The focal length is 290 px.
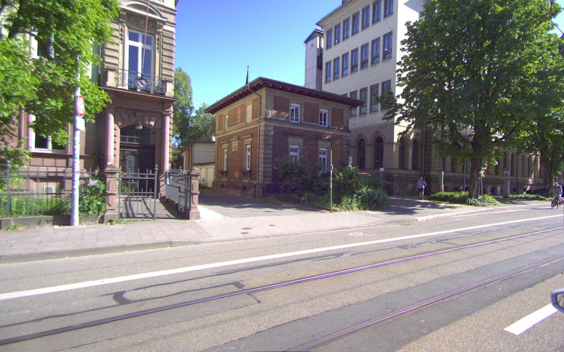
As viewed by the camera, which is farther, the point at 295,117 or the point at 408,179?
the point at 408,179

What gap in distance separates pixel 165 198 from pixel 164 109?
4395mm

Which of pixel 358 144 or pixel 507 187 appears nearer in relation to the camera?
pixel 358 144

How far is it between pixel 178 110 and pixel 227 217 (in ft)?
90.2

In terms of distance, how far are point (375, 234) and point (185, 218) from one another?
240 inches

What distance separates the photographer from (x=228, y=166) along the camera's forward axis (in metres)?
23.9

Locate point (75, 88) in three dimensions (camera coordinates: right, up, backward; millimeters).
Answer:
(-5739, 2377, -7971)

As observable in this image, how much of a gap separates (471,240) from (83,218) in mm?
10602

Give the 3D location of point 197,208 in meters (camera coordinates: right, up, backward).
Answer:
(-3.47, -1.17, -11.55)

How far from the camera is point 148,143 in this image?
14670 mm

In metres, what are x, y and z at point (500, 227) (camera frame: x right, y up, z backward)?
(7.27, -1.59, -9.72)

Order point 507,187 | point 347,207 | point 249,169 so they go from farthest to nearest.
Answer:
point 507,187 → point 249,169 → point 347,207

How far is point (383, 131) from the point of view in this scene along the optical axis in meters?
26.8

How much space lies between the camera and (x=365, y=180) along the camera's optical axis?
16.2 metres

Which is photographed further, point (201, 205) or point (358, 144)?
point (358, 144)

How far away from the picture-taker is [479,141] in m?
19.8

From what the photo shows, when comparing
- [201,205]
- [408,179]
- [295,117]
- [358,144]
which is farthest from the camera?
[358,144]

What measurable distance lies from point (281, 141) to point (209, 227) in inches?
460

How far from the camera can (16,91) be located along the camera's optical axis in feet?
18.8

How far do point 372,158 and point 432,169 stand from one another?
589 centimetres

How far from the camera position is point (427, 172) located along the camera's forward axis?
27906 millimetres

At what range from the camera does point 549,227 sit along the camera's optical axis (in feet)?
31.9

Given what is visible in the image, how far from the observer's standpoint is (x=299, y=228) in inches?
373
